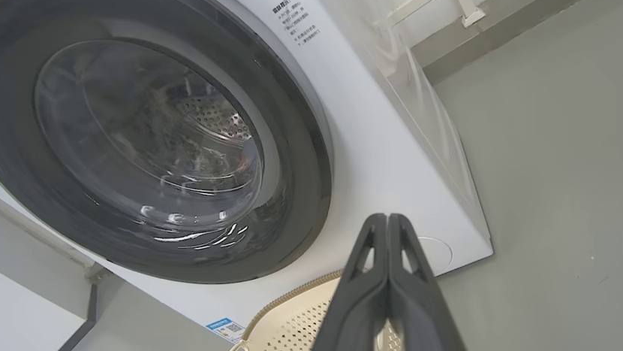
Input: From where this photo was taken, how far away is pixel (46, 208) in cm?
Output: 57.1cm.
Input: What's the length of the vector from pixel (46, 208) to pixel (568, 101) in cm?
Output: 91.9cm.
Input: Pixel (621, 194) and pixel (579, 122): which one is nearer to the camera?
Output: Pixel (621, 194).
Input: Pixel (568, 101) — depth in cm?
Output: 67.2cm.
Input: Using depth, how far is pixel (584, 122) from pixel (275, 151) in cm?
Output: 57.6cm.
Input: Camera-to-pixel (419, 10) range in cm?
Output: 114.3cm.
